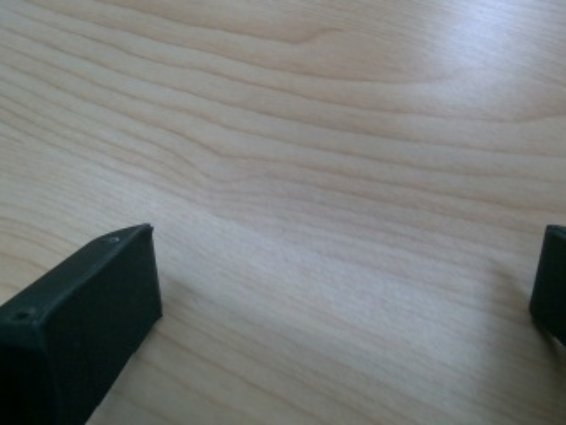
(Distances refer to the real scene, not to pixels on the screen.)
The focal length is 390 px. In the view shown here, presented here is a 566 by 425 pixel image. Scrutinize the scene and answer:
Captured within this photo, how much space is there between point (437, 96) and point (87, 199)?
0.371 ft

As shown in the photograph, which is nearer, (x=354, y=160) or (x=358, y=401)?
(x=358, y=401)

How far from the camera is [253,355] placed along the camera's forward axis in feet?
0.30

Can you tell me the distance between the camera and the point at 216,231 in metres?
0.11

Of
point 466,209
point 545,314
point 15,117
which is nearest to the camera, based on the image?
point 545,314

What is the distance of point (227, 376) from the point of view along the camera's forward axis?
0.09 m

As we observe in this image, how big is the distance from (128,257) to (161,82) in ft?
0.27

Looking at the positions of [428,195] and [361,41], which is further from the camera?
[361,41]

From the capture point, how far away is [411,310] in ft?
0.31

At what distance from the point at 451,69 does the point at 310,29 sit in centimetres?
5.4

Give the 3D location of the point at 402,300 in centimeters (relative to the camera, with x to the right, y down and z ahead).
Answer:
(3.0, 2.2, 9.5)

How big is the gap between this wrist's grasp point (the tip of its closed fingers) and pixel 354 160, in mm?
23

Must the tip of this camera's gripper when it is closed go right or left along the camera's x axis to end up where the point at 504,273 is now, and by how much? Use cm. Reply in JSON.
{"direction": "right", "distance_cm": 4.0}

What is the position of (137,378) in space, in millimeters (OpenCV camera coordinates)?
(-34, 38, 91)

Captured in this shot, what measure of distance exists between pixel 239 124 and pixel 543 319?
0.10 meters

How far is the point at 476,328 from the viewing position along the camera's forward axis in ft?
0.29

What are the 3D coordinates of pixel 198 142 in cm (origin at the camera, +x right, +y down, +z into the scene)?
(-2.6, -2.2, 12.1)

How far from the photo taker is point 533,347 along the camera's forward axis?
8.7 centimetres

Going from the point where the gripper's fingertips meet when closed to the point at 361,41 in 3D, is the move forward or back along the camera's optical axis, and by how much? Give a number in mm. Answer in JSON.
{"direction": "forward", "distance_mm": 26}

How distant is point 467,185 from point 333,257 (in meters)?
0.05

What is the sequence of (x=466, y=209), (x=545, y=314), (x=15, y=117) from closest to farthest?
(x=545, y=314) < (x=466, y=209) < (x=15, y=117)

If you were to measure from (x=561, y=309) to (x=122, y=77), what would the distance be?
0.14 meters

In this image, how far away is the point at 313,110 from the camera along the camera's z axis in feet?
0.41

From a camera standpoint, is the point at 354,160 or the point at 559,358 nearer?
the point at 559,358

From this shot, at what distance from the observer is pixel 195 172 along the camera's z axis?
116 millimetres

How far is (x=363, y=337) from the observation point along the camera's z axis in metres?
0.09

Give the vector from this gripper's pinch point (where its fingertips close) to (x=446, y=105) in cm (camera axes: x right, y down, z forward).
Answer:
(3.6, -4.1, 1.0)
